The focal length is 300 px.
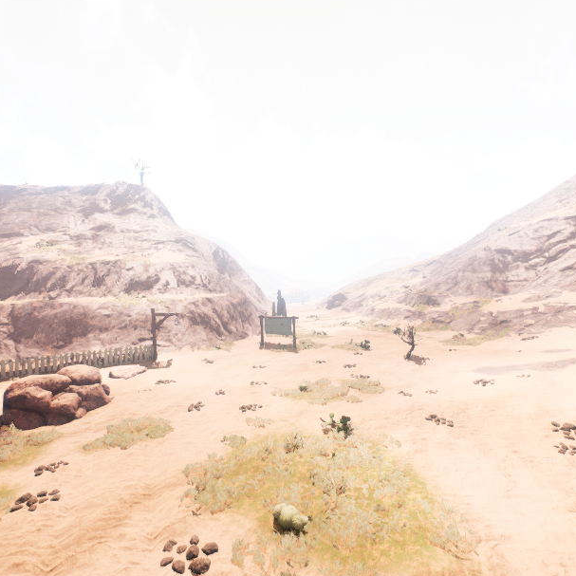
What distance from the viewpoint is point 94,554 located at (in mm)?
4657

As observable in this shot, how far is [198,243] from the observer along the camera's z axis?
136 feet

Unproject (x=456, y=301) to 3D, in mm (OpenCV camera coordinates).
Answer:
(16226, 1327, 29405)

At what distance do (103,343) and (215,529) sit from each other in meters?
16.6

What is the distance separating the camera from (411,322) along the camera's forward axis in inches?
1150

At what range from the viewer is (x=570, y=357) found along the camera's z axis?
43.0ft

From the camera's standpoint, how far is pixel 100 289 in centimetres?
2389

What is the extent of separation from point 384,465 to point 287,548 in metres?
3.09

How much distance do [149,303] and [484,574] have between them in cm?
2156

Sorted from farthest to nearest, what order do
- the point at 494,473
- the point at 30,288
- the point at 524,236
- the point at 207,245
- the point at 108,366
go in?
1. the point at 207,245
2. the point at 524,236
3. the point at 30,288
4. the point at 108,366
5. the point at 494,473

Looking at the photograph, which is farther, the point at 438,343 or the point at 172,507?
the point at 438,343

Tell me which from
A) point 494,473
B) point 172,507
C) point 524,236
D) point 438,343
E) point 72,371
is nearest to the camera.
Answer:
point 172,507

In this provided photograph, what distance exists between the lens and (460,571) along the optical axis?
4.29m

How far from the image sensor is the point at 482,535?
4.90 meters

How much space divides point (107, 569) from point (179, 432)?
14.1 ft

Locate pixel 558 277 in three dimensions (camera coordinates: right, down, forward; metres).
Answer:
(21.07, -0.77, 23.94)

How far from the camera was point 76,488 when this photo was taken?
20.5 feet

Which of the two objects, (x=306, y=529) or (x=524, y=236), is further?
(x=524, y=236)

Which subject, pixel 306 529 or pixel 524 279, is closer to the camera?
pixel 306 529

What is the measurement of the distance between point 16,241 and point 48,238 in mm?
2649

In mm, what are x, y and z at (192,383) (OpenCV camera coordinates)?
(-4223, 4234, 13268)

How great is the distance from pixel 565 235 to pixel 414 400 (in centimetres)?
2681

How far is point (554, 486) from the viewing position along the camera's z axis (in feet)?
19.8
